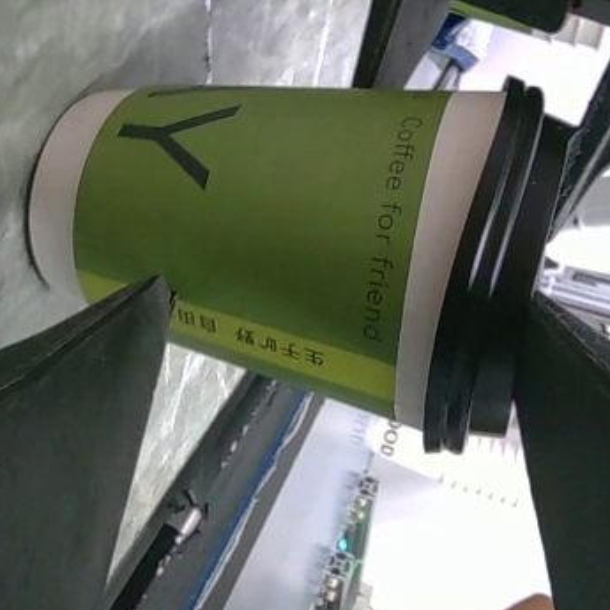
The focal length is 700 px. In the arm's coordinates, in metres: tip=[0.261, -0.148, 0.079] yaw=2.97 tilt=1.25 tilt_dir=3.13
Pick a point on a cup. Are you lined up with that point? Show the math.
Cup: pixel (273, 239)
Where the gripper would land if lowered vertically: (128, 244)
Offset right in the image: about 0.002 m
Offset up in the image: about 0.013 m
Image right, in the arm's axes = (cos(yaw), sin(yaw)) = (cos(2.97), sin(2.97)) = (-0.985, 0.171)
Image up, in the arm's axes = (-sin(yaw), cos(yaw)) = (-0.171, -0.985)
Move = offset right * image right + offset up * image up = 0.002 * (-0.985, 0.171) + 0.013 * (-0.171, -0.985) = (-0.004, -0.012) m
Target = tip + move = (0.261, -0.148) + (-0.004, -0.012) = (0.257, -0.160) m
Distance to move = sqrt((-0.004)^2 + (-0.012)^2) = 0.013 m
Lined up (within 0.02 m)? 0.013 < 0.02, so yes
